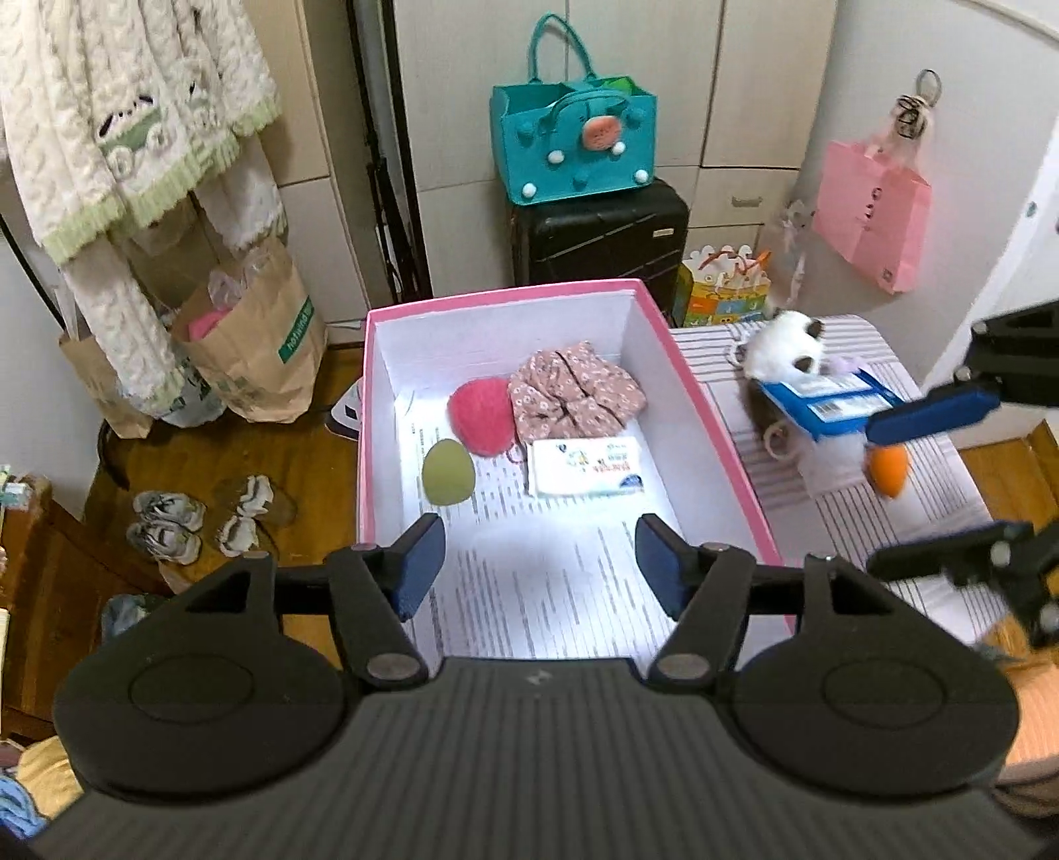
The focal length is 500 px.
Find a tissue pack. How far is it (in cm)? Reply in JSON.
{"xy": [586, 467], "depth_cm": 35.5}
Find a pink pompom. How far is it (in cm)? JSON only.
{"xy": [482, 417], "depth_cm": 36.6}
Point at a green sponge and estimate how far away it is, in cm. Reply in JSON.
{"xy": [449, 473], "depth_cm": 34.4}
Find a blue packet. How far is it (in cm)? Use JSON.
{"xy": [828, 404], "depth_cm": 35.0}
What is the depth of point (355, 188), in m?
1.085
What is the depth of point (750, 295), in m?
1.267
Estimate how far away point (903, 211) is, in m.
0.737
